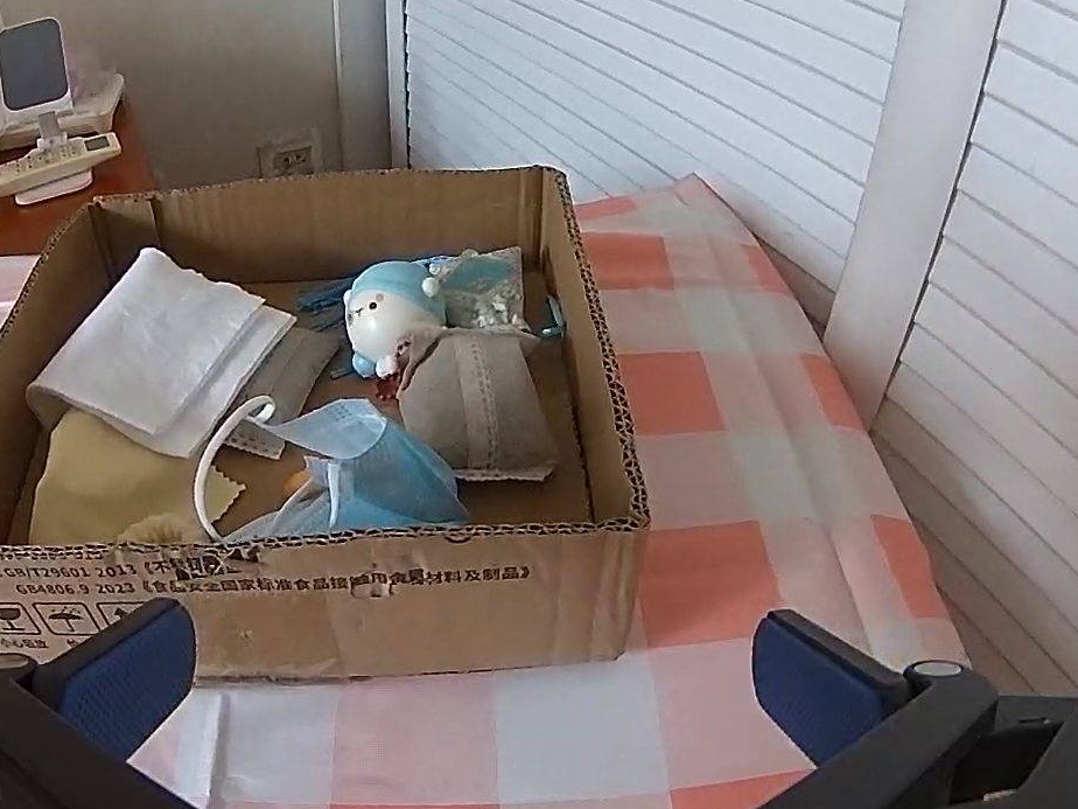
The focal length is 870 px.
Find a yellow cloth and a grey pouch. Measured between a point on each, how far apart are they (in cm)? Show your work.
Yellow cloth: at (100, 482), depth ≈ 31.2 cm
Grey pouch: at (470, 403), depth ≈ 34.1 cm
Gap in the image plane ≈ 14.5 cm
Depth gap = 34.1 - 31.2 = 2.9 cm
Straight-line distance = √(gap in the image plane² + depth gap²) = √(14.5² + 2.9²) = 14.8 cm
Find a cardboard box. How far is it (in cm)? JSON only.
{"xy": [522, 587], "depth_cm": 26.0}
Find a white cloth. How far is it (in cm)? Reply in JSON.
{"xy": [159, 361], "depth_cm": 35.7}
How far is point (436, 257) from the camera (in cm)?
46.0
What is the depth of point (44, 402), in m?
0.344
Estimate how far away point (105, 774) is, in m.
0.066
